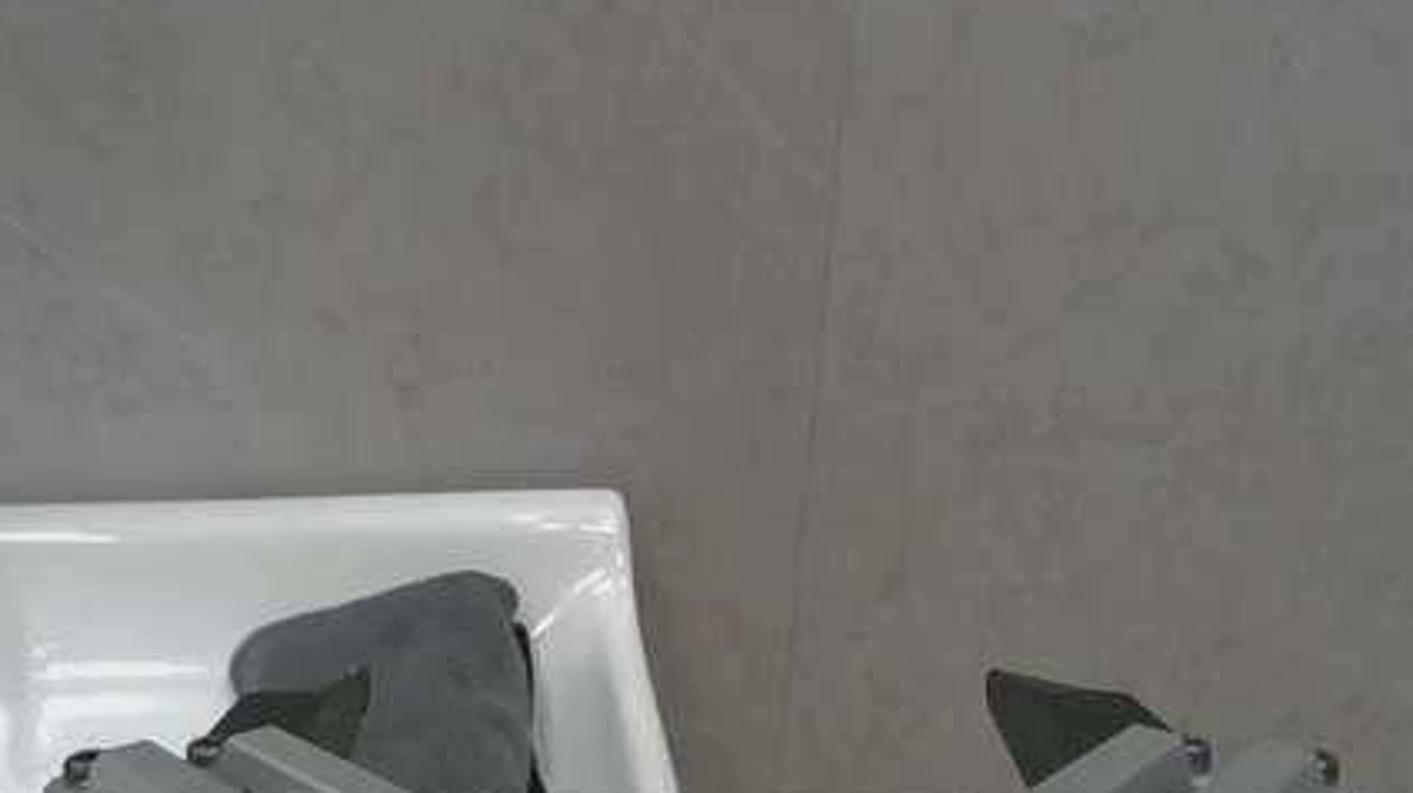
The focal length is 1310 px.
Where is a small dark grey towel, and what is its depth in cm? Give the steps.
Position in the image: (414, 671)
Edges: (240, 649), (530, 697)
Size in the image = sqrt((530 - 240)^2 + (697 - 649)^2) = 294 px
Physical size ≈ 10.3 cm
Distance = focal length * physical size / size in the image = 1310 * 10.3 / 294 = 45.9 cm
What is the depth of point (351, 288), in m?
0.464
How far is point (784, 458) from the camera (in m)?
0.520
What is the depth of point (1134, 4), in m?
0.463
